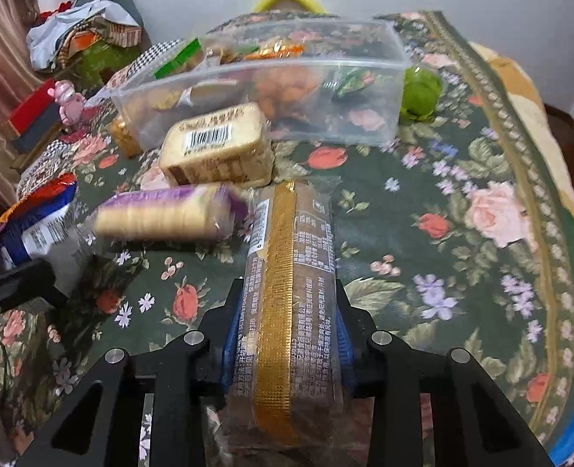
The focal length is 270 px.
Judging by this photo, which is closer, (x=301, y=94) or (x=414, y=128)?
(x=301, y=94)

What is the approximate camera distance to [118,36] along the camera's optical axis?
3.141 feet

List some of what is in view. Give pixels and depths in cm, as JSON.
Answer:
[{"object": "square biscuit pack", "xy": [214, 149], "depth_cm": 15.6}, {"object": "gold strip", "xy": [288, 296], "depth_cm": 9.0}, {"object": "purple-ended cracker roll", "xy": [167, 218], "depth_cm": 13.7}]

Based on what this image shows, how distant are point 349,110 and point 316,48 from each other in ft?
0.527

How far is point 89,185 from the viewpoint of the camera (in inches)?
9.53

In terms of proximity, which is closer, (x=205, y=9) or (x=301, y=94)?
(x=301, y=94)

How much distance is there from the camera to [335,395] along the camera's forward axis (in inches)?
2.81

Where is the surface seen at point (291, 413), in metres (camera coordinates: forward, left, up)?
(0.065, -0.001, -0.052)

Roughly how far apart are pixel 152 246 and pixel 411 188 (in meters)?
0.177

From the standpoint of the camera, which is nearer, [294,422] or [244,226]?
[294,422]

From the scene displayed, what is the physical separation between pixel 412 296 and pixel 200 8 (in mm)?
1666

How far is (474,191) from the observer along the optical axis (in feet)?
0.501

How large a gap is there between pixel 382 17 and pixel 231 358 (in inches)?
26.56

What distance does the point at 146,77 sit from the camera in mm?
217

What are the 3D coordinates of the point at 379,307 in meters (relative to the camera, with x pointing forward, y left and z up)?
(0.118, -0.044, -0.035)

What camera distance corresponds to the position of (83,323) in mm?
131

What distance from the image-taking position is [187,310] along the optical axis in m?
0.129

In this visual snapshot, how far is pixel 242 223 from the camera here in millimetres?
159
